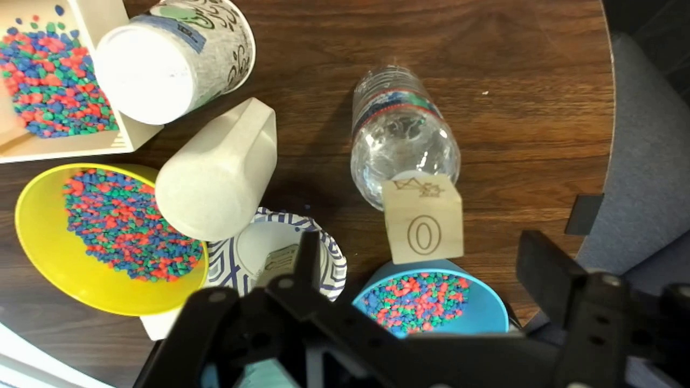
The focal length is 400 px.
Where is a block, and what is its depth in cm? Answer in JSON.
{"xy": [424, 221], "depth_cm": 15.9}
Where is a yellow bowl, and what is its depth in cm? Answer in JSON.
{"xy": [48, 236], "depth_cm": 38.7}
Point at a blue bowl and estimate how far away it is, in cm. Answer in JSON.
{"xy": [484, 307], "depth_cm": 43.6}
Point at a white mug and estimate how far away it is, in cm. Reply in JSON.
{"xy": [216, 173], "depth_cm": 29.0}
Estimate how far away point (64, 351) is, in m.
0.546
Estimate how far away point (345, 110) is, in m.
0.370
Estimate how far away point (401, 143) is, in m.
0.211
